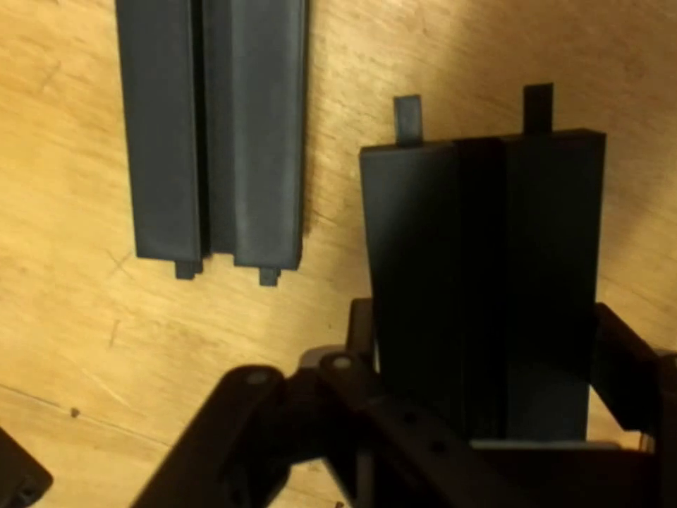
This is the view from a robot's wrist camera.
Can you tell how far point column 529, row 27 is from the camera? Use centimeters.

Around 20.9 centimeters

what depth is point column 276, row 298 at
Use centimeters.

Around 26.2 centimeters

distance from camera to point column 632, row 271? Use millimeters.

Around 241 millimeters

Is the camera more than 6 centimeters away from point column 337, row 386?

Yes

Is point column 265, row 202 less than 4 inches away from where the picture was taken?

No

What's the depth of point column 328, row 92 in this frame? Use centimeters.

Around 22.5 centimeters

